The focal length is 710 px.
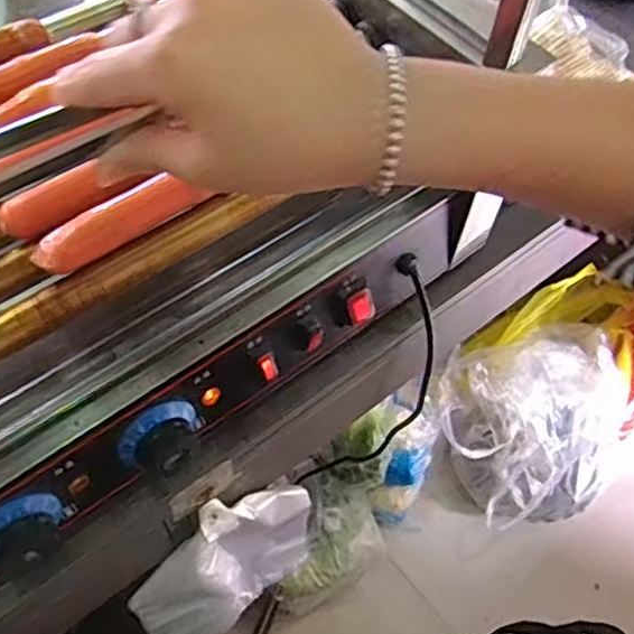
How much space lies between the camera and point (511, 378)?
1.28 m

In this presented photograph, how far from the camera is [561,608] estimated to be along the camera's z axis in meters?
1.32

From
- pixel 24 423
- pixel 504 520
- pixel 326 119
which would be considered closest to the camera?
pixel 326 119

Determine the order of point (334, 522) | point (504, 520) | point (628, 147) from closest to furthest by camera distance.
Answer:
point (628, 147)
point (334, 522)
point (504, 520)

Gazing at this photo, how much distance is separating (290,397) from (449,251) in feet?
0.60

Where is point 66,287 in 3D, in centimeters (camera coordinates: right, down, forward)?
(-14.2, -1.7, 40.1)

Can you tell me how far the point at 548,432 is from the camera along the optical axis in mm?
1263

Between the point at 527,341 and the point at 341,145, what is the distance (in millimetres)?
1090

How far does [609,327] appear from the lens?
1.26 metres

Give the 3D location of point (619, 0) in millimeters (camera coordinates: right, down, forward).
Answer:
(357, -372, 849)

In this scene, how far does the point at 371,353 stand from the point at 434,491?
0.85 m

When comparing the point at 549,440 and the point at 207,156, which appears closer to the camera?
the point at 207,156

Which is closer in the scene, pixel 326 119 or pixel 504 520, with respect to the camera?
pixel 326 119

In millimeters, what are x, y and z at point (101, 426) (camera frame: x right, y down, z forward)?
(-141, 72, 460)

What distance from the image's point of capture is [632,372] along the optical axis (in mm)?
1288

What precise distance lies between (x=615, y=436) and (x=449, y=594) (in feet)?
1.61

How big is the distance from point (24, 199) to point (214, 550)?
37.0cm

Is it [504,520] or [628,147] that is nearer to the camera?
[628,147]

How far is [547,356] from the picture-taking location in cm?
126.4

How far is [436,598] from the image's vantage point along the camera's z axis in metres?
1.31

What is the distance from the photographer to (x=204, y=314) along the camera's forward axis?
479 mm

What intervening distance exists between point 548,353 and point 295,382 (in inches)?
32.18

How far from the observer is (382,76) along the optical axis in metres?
0.26
